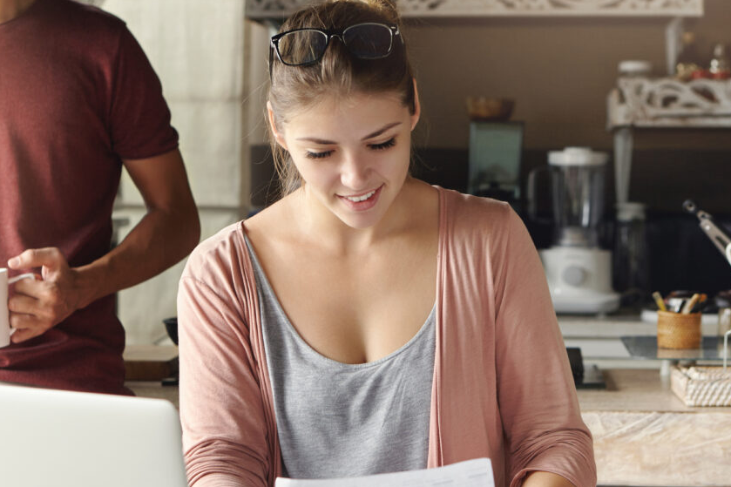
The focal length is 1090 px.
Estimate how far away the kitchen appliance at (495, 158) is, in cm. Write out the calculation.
Opposite edges: (496, 121), (494, 198)
Actual span ≈ 22.6 cm
Apparent span = √((496 − 494)² + (198 − 121)²) = 77 px
Distance = focal length × actual span / apparent span = 1090 × 22.6 / 77 = 319.9 cm
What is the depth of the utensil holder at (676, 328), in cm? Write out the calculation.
Opposite edges: (656, 330), (701, 330)
Actual span ≈ 9.1 cm
Apparent span = 701 − 656 = 45 px
Distance = focal length × actual span / apparent span = 1090 × 9.1 / 45 = 220.4 cm
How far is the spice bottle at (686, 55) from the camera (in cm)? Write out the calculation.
Opposite edges: (694, 32), (685, 80)
Actual span ≈ 14.1 cm
Apparent span = √((694 − 685)² + (80 − 32)²) = 49 px
Distance = focal length × actual span / apparent span = 1090 × 14.1 / 49 = 313.7 cm
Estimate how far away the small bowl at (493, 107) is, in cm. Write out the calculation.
Opposite edges: (466, 106), (514, 108)
Actual span ≈ 14.2 cm
Apparent span = √((514 − 466)² + (108 − 106)²) = 48 px
Distance = focal length × actual span / apparent span = 1090 × 14.2 / 48 = 322.5 cm
